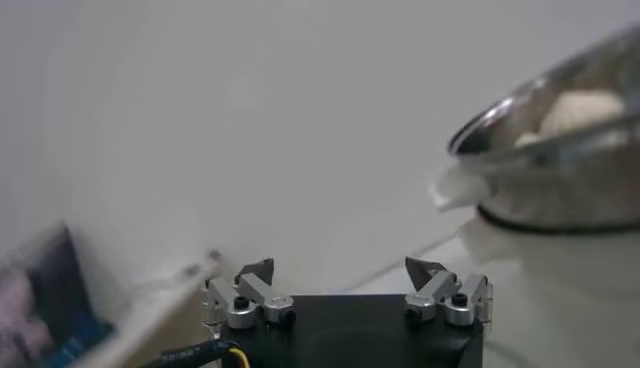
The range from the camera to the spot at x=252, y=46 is 62.4 cm.
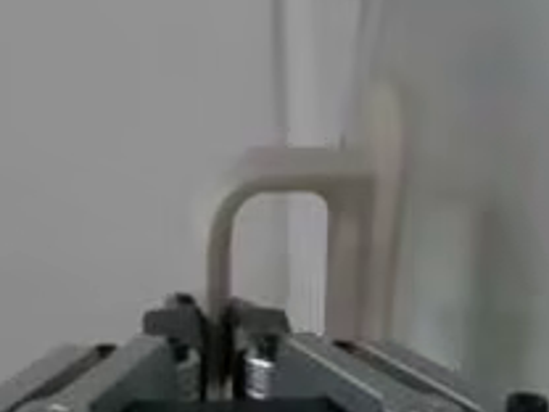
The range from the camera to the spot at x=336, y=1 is 41.0 cm.
